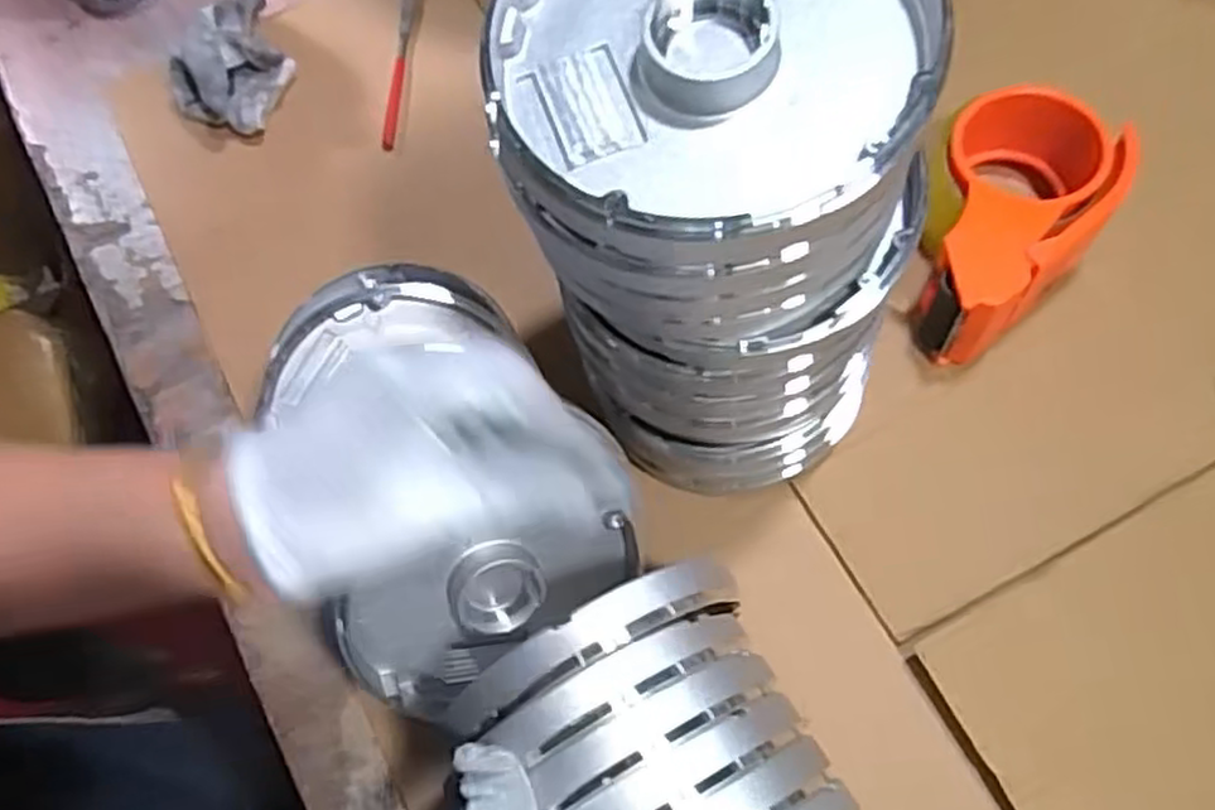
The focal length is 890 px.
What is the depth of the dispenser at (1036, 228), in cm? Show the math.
Edges: (1026, 86), (967, 366)
Actual size ~ 15.3 cm
Size in pixels = sqrt((1026 - 967)**2 + (366 - 86)**2) = 286 px
Distance from the camera = focal length * actual size / size in pixels = 890 * 15.3 / 286 = 47.6 cm
